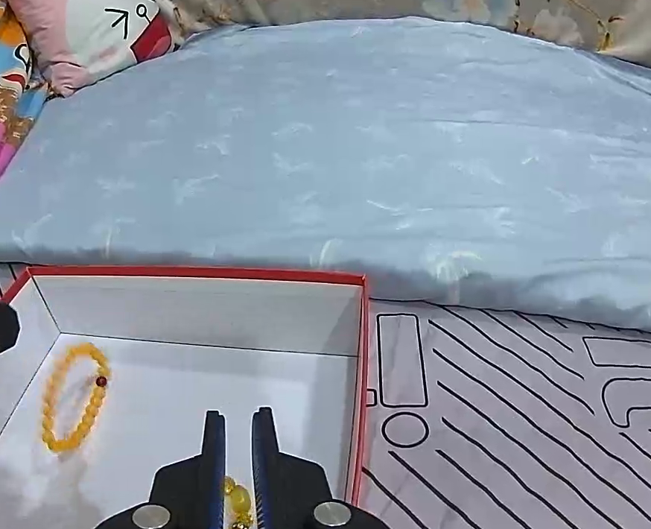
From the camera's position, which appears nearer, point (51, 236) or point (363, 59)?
point (51, 236)

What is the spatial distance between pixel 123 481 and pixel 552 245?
0.336m

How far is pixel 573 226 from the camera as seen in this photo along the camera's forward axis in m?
0.354

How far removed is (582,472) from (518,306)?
12.5cm

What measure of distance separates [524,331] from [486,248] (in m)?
0.064

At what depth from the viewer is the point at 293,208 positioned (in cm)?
36.7

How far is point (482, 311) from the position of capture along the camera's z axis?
1.045ft

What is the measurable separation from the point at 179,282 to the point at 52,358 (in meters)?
0.121

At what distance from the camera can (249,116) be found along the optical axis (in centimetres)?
53.3

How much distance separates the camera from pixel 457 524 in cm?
19.9

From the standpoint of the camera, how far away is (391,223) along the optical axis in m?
0.345

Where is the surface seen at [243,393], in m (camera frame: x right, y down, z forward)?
(-0.048, 0.077, 0.267)

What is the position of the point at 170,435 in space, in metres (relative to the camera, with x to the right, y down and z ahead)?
(-0.086, 0.097, 0.239)

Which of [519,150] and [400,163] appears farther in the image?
[519,150]

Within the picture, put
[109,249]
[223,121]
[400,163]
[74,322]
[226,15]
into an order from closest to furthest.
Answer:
[74,322] < [109,249] < [400,163] < [223,121] < [226,15]

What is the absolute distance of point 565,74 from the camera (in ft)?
2.442

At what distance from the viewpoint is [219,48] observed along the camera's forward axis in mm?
845

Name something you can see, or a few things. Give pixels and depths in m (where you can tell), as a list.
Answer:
- striped grey mat (568, 445): 0.230 m
- translucent amber bead bracelet (235, 520)
